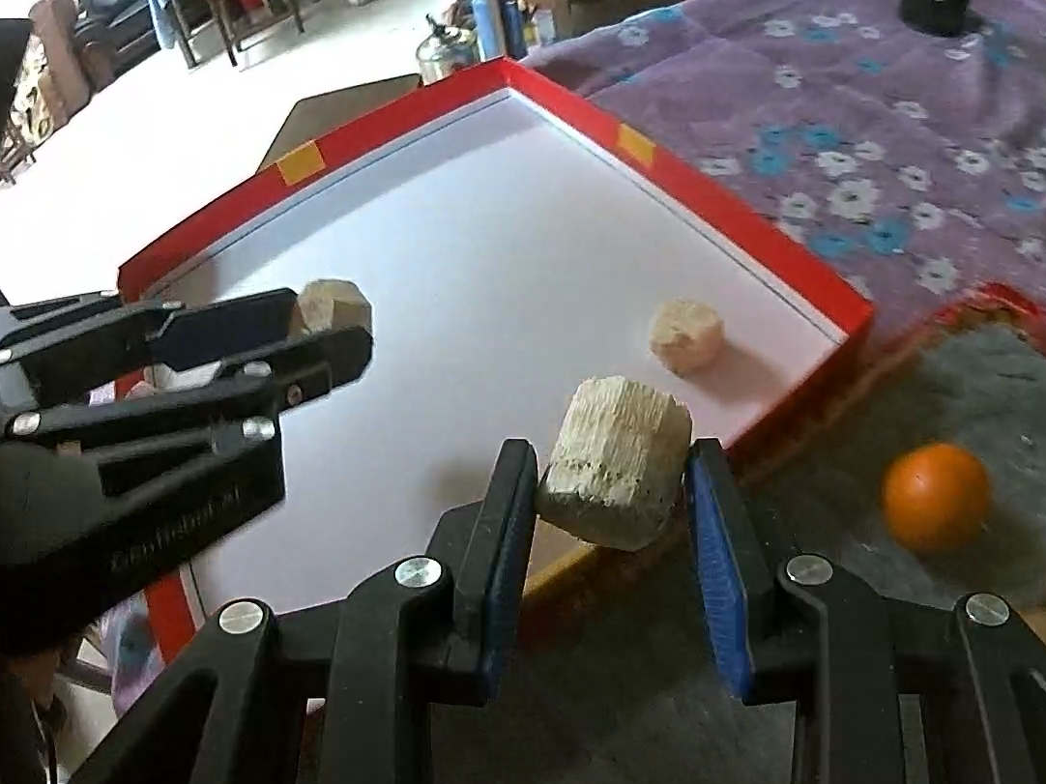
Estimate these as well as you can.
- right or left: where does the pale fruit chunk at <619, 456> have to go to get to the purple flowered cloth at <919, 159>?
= right
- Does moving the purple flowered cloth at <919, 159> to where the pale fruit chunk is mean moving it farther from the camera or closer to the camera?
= closer
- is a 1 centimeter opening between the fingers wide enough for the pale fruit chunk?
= no
